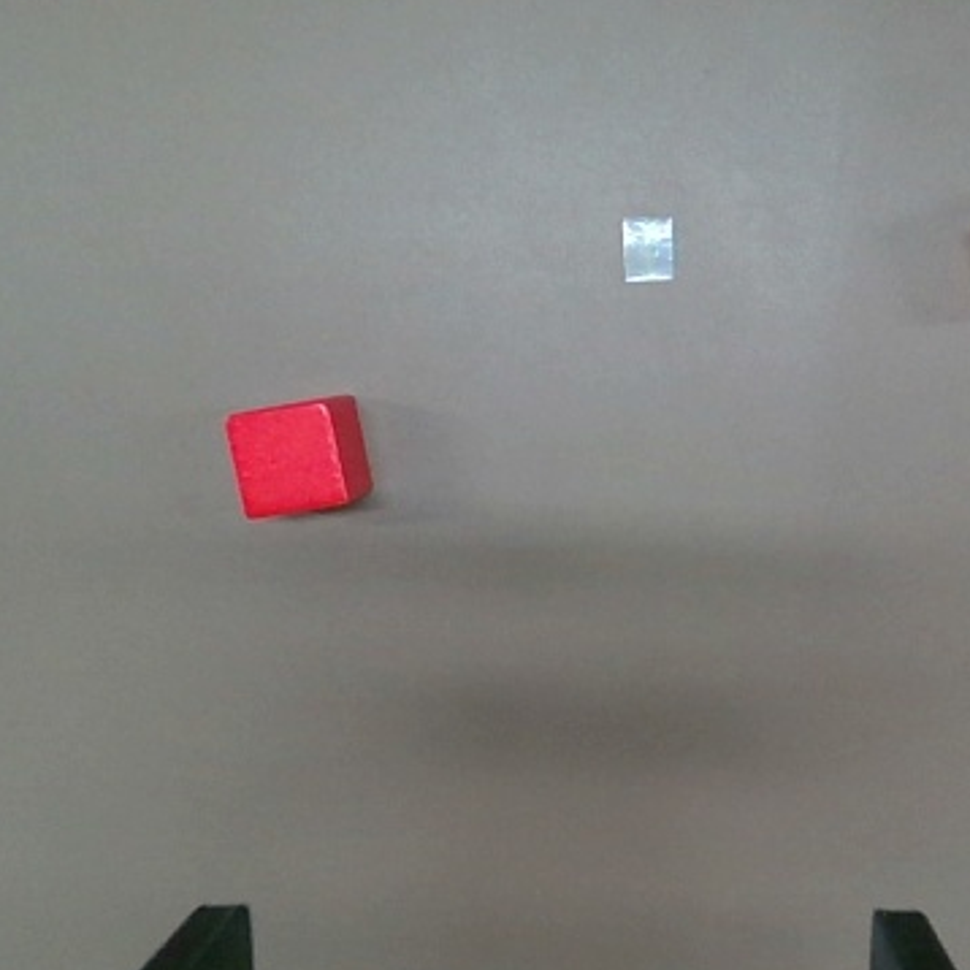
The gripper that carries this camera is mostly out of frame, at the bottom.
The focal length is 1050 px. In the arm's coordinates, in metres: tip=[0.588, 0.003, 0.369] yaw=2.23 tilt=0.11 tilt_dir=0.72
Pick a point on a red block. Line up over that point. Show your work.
Red block: pixel (302, 459)
Where the gripper would land: (605, 513)
Offset right in the picture ≈ -0.135 m
Offset up in the picture ≈ 0.036 m
Picture right, in the arm's axes = (cos(yaw), sin(yaw)) = (cos(2.23), sin(2.23)) = (-0.612, 0.790)
Picture up, in the arm's axes = (-sin(yaw), cos(yaw)) = (-0.790, -0.612)
Move = offset right × picture right + offset up × picture up = -0.135 × (-0.612, 0.790) + 0.036 × (-0.790, -0.612) = (0.054, -0.129) m
Target = tip + move = (0.588, 0.003) + (0.054, -0.129) = (0.642, -0.126) m
Length of the move = √(0.054² + (-0.129)²) = 0.140 m
Lined up already (within 0.02 m)? 0.140 ≥ 0.02, so no
